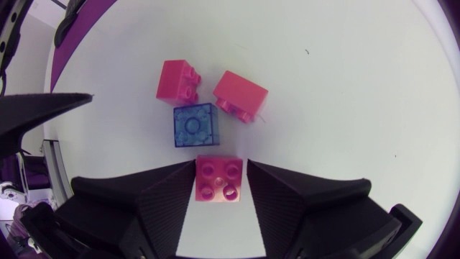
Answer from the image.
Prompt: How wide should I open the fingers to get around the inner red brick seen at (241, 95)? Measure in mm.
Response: roughly 31 millimetres

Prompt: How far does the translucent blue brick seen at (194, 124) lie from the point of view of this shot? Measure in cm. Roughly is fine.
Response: Close to 12 centimetres.

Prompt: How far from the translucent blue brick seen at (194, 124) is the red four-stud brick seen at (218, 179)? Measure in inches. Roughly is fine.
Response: That's roughly 2 inches.

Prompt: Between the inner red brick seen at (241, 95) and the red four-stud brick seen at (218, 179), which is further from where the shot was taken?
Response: That would be the red four-stud brick.

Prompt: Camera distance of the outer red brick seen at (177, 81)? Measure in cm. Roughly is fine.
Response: Depth: 11 centimetres.

